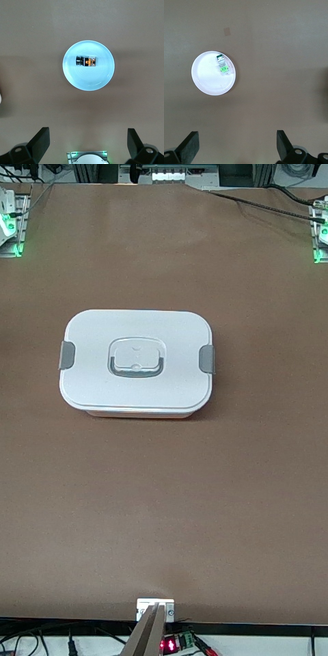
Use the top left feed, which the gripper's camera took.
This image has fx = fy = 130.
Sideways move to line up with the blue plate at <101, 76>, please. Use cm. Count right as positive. +2.5
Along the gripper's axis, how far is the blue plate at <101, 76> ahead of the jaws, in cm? 34.8
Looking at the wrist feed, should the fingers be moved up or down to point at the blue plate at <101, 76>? up
